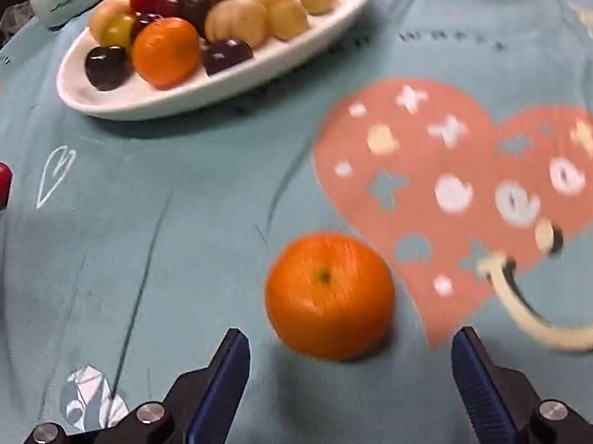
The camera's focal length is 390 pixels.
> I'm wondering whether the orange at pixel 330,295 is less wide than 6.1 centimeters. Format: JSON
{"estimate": true}
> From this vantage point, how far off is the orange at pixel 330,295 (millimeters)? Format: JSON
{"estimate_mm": 117}
